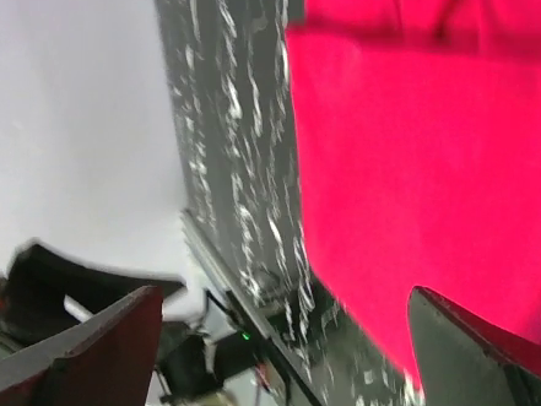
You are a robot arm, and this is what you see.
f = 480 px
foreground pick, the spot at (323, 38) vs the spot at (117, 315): The spot at (117, 315).
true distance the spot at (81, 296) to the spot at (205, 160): 0.324 m.
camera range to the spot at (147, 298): 0.133 m.
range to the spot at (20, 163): 0.720 m.
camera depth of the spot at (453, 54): 0.213 m.
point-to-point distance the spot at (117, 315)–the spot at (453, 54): 0.180 m.
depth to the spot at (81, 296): 0.372 m.
